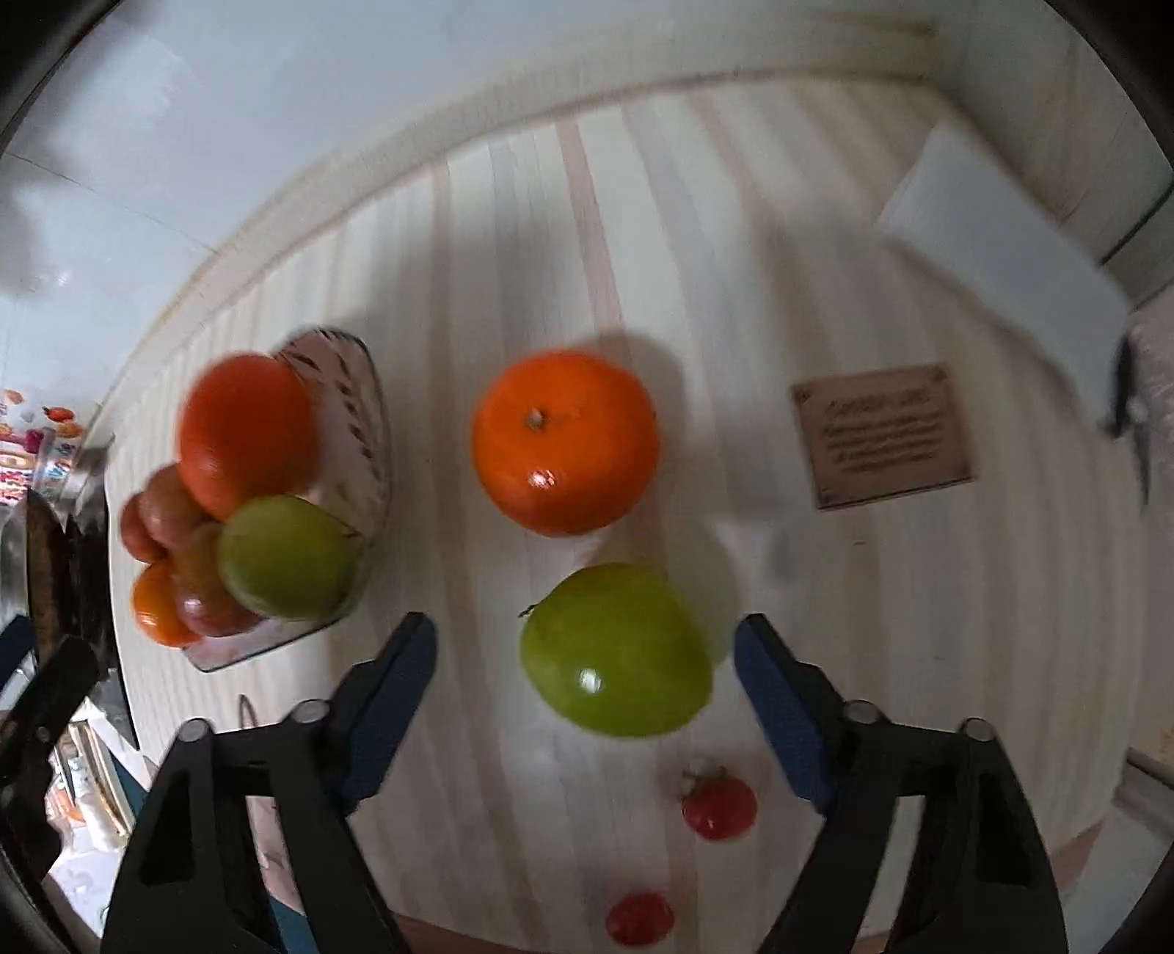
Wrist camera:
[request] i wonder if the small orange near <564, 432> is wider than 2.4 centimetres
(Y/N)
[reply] Y
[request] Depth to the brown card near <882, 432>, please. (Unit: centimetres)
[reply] About 14.5 centimetres
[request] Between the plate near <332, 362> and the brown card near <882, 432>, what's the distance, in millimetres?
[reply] About 254 millimetres
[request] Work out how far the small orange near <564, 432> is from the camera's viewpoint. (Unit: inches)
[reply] About 5.1 inches
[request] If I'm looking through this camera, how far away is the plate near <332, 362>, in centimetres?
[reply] About 20.1 centimetres
